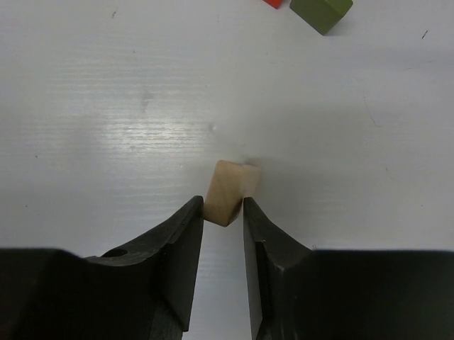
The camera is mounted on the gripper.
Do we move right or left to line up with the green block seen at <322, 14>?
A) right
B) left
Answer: A
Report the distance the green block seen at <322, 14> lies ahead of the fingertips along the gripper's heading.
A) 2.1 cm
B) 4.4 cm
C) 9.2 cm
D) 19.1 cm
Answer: C
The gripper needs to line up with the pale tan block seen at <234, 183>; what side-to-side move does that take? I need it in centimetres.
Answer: 0.6 cm right
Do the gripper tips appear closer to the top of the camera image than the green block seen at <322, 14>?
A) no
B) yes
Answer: A
